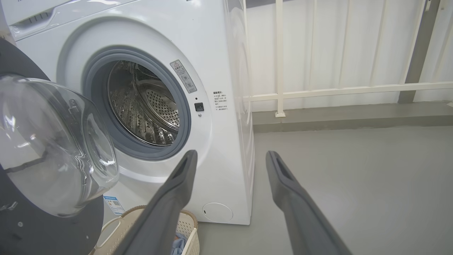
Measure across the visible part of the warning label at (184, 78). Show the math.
True span ~ 8.0 cm
Edges: (174, 61), (193, 91)
Span in the image = sqrt((193 - 174)**2 + (91 - 61)**2) = 36 px
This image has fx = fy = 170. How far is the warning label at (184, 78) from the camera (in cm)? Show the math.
Depth = focal length * true span / span in the image = 170 * 8.0 / 36 = 37.8 cm
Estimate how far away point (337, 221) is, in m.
0.562
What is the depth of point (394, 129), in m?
0.976
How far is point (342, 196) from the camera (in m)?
0.655
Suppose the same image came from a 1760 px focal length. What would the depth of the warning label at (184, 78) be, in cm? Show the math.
Depth = focal length * true span / span in the image = 1760 * 8.0 / 36 = 391.1 cm
